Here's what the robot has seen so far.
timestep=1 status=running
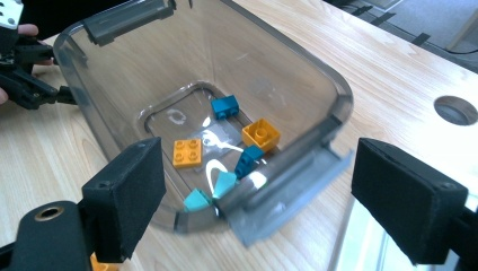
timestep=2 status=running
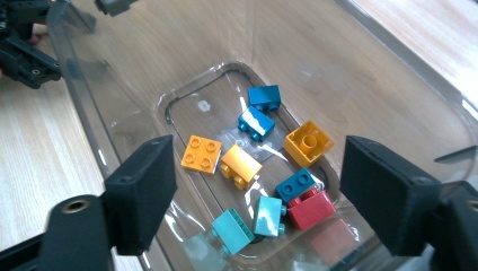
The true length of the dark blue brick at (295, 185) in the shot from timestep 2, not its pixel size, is 3 centimetres.
